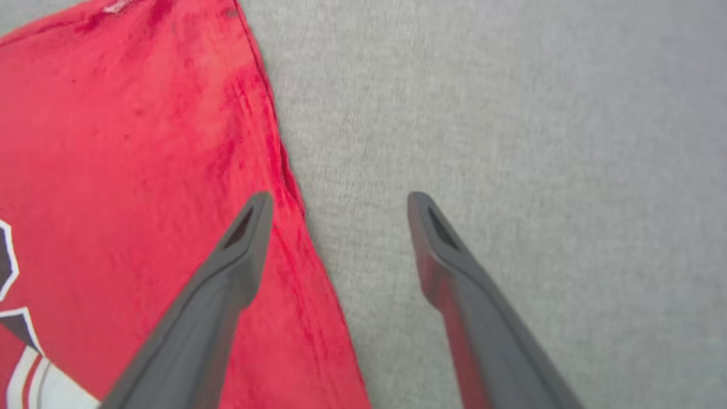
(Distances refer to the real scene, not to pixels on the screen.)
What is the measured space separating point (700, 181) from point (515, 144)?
0.101 metres

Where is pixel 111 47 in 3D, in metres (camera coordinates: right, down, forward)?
(-0.157, -0.098, 0.196)

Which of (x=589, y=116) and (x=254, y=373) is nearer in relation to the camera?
(x=254, y=373)

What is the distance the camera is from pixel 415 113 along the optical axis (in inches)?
7.69

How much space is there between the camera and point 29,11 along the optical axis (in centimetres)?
21.2

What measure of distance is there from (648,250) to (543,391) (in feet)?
0.554

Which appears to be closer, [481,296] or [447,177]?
[481,296]

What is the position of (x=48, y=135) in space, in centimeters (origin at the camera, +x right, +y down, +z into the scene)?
(-18.4, -4.0, 18.3)

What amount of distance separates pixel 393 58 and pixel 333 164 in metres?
0.076

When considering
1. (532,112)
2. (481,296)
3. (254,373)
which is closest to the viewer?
(481,296)

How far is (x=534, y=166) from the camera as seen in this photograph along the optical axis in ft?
0.625

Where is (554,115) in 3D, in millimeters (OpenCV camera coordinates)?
(106, -50, 198)

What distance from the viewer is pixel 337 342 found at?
0.554ft

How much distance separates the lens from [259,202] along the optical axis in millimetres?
98

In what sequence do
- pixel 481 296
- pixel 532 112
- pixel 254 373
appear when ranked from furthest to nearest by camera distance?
pixel 532 112 → pixel 254 373 → pixel 481 296

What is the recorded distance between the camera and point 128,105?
0.188m

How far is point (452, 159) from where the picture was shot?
0.190 metres

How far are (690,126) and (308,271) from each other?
0.227 meters

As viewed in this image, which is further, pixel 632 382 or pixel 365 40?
pixel 365 40

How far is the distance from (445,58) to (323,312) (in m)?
0.158

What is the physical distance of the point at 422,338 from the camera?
0.173 metres

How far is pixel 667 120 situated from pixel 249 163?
23.5 centimetres

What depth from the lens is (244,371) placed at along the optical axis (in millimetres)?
167
